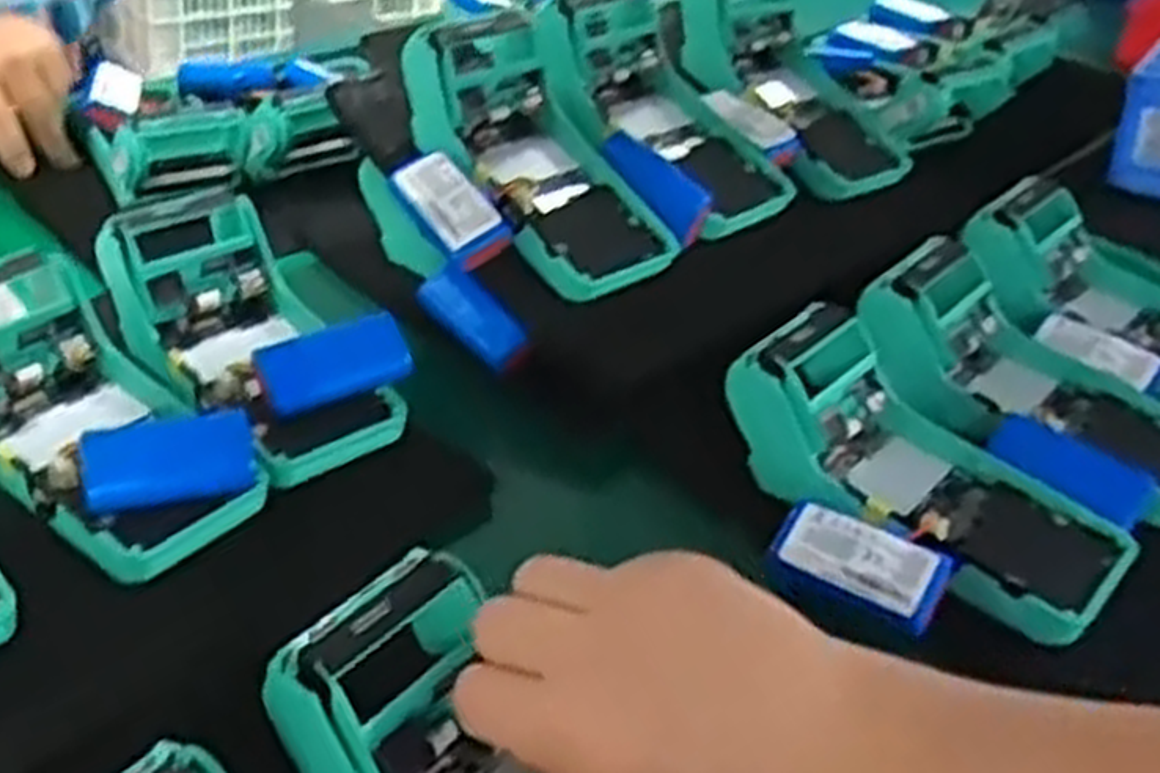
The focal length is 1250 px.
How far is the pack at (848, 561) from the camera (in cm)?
51.8
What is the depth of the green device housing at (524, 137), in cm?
66.7
